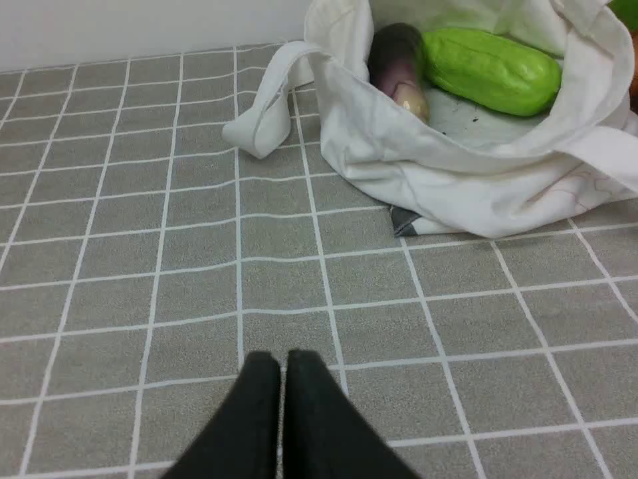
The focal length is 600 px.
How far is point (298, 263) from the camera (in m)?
0.337
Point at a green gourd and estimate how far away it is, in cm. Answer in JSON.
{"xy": [483, 67], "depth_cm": 39.9}
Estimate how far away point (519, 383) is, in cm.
26.9
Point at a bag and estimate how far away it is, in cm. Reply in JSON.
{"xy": [495, 178], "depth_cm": 32.8}
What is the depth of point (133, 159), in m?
0.429
